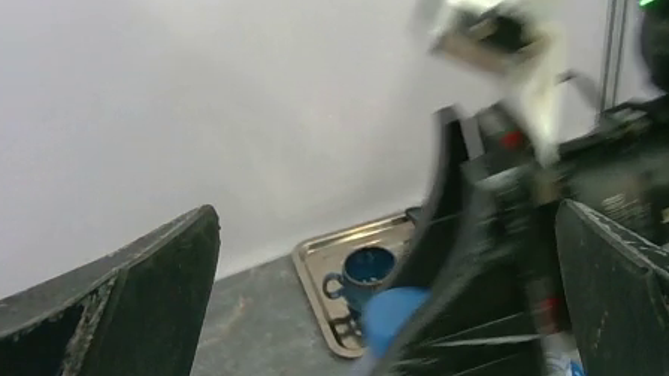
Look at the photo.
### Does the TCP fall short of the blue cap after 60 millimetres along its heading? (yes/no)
No.

